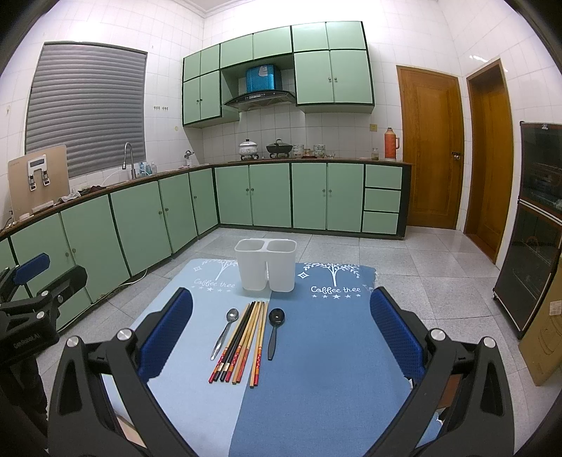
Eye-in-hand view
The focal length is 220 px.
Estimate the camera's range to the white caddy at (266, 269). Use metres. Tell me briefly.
I'd say 0.55 m.

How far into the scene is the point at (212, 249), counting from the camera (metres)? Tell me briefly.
The depth is 2.03 m.

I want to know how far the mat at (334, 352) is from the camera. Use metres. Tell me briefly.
It's 0.36 m away.

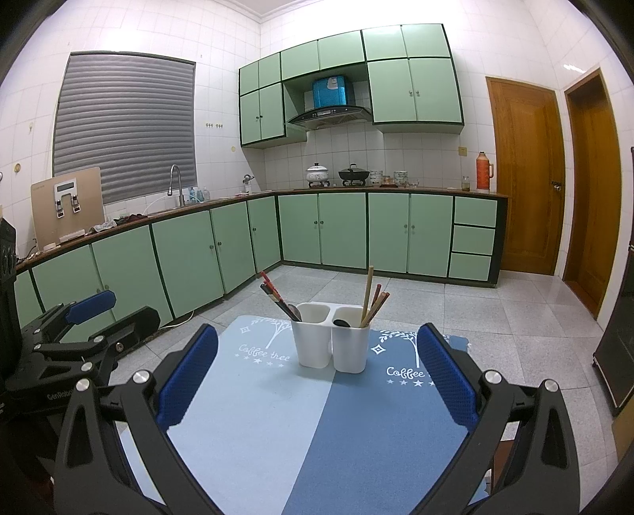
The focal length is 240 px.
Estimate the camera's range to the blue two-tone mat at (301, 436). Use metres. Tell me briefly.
I'd say 0.31 m.

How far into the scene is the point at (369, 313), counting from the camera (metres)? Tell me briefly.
The depth is 0.37 m.

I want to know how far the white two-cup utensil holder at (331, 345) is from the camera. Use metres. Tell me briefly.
It's 0.46 m away.

